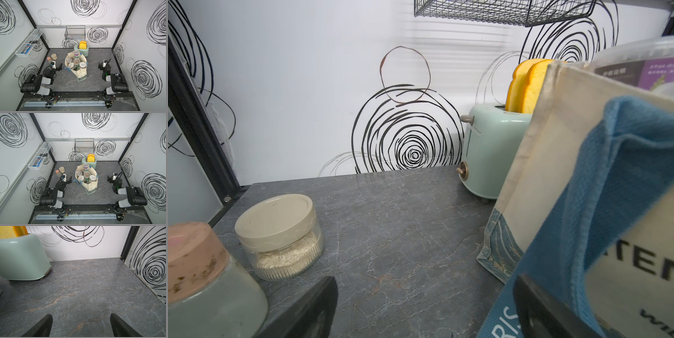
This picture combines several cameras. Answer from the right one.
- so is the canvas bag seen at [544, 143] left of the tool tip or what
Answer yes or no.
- No
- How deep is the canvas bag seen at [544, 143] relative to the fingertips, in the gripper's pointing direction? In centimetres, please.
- Something like 9.8 cm.
